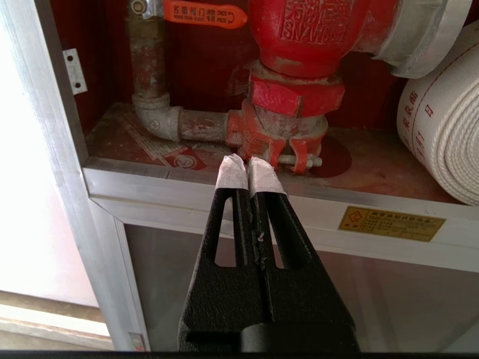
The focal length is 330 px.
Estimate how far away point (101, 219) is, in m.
0.383
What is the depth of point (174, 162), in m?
0.370
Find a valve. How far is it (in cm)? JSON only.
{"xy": [303, 40], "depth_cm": 26.1}
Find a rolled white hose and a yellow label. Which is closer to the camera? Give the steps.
Rolled white hose: at (477, 119), depth ≈ 28.3 cm
Yellow label: at (390, 223), depth ≈ 31.9 cm
Comparison: 28.3 < 31.9
Closer to the camera: rolled white hose
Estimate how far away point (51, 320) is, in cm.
105.1
